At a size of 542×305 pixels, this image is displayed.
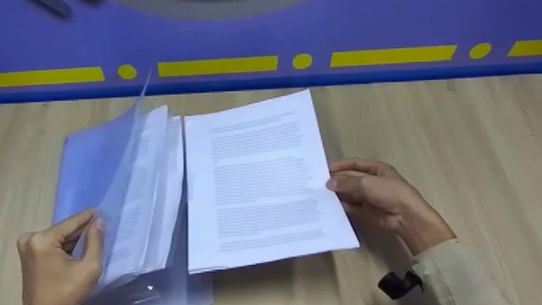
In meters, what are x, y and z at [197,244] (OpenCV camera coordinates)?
(-0.097, 0.123, 0.573)

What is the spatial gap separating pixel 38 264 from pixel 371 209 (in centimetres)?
44.9

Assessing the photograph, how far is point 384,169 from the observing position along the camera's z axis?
63.7cm

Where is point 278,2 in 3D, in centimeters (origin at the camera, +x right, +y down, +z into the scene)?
(1.0, -24.2, 73.4)

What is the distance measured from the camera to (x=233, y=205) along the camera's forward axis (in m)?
0.629

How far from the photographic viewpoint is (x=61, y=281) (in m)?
0.409

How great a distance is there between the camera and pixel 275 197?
63.6 cm

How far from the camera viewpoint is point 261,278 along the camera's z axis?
0.621 meters

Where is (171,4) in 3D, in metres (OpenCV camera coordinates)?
(-0.161, -0.239, 0.704)

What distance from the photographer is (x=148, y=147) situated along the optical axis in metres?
0.651

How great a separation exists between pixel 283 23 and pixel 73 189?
1.463 feet

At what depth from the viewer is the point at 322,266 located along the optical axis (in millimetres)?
649

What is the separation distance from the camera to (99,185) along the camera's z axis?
25.22 inches

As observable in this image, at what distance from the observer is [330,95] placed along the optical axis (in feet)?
2.813
